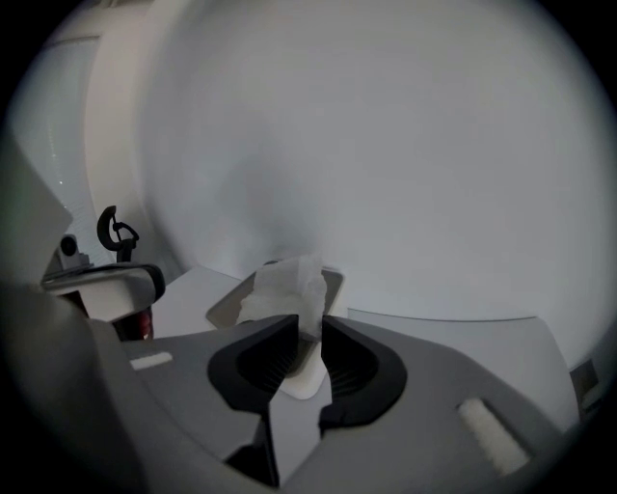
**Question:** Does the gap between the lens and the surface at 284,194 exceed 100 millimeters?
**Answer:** Yep.

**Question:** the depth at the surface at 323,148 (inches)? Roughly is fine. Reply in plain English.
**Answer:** The distance between the lens and the surface at 323,148 is 6 inches.

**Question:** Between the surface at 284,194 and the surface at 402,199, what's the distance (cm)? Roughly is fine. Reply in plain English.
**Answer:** The straight-line distance between the surface at 284,194 and the surface at 402,199 is 14 centimeters.

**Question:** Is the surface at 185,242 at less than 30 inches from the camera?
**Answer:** Yep.

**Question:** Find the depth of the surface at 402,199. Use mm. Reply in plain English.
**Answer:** The distance from the camera to the surface at 402,199 is 134 millimeters.

